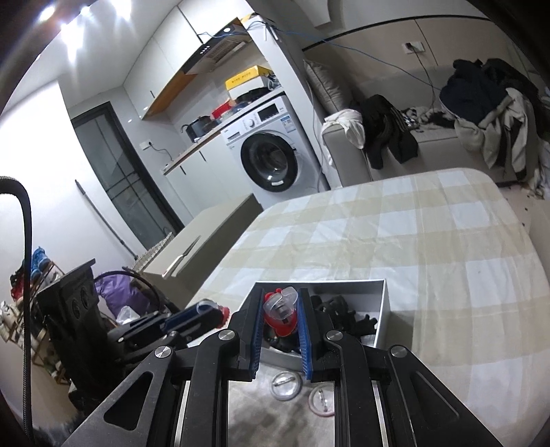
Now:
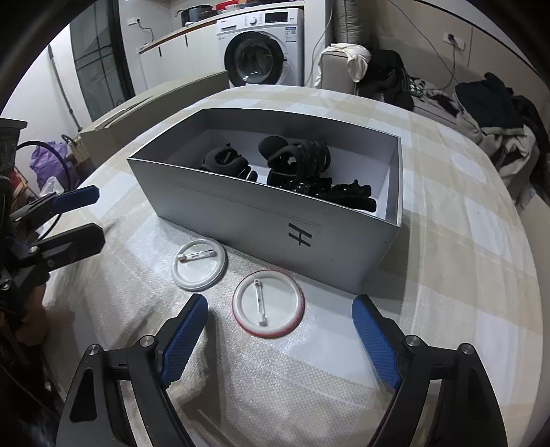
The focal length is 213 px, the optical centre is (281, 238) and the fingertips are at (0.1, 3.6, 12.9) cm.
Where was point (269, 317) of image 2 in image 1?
[328, 406]
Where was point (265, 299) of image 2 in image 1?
[324, 398]
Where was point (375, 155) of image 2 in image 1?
[375, 292]
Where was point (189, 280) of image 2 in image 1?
[282, 395]
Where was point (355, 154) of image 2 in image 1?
[361, 295]
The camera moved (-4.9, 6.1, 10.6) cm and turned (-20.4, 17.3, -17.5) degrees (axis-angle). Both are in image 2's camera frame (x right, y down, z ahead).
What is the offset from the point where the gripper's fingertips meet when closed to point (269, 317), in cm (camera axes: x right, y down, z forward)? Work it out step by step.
Match in image 1: (328, 406)
Lens distortion: noticeable, but triangulation still works here
With the camera's turn undone = (328, 406) rotated by (20.4, -17.3, 17.5) degrees = (227, 304)
Disparity in x = 227 - 269 = -42 px
Pixels from centre = 227 - 281 = -54 px
Depth = (focal length * move right - pixels from centre * move ahead) / disparity = (213 * (-4.9) - (-54) * 10.6) / (-42) = (-1043.7 - (-572.4)) / (-42) = -471.3 / (-42) = 11.2 cm
Right of the camera ~ -0.6 cm
Down from the camera ~ 4.3 cm
From the fingertips = (right, down, depth) - fingertips = (-0.6, 4.3, 11.2) - (0.1, 3.6, 12.9) = (-0.7, 0.7, -1.7) cm
Would closing now pinch that exact spot? yes
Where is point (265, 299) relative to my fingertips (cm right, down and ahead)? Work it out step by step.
Match in image 1: (324, 398)
Lens distortion: noticeable, but triangulation still works here
With the camera's turn undone = (324, 398) rotated by (20.4, -17.3, 17.5) degrees = (226, 298)
Disparity in x = 226 - 265 = -39 px
Pixels from centre = 226 - 281 = -55 px
Depth = (focal length * move right - pixels from centre * move ahead) / disparity = (213 * (-4.9) - (-55) * 10.6) / (-39) = (-1043.7 - (-583)) / (-39) = -460.7 / (-39) = 11.8 cm
Right of the camera = (x - centre x) * depth / focal length = (265 - 281) * 11.8 / 213 = -0.9 cm
Down from the camera = (y - centre y) * depth / focal length = (299 - 238) * 11.8 / 213 = 3.4 cm
From the fingertips = (right, down, depth) - fingertips = (-0.9, 3.4, 11.8) - (0.1, 3.6, 12.9) = (-1.0, -0.2, -1.1) cm
Would closing now pinch that exact spot? yes
